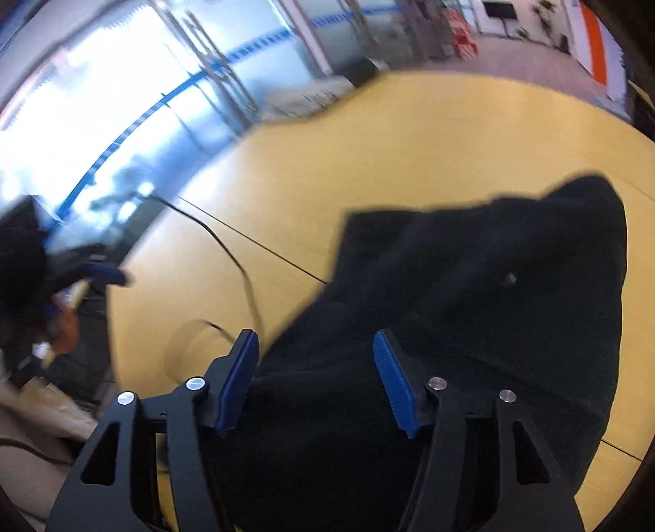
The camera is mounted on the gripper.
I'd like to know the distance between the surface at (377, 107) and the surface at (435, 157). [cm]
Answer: Approx. 32.7 cm.
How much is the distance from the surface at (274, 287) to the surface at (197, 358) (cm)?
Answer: Approx. 16.1 cm.
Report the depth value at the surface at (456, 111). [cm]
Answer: Approx. 44.0 cm.
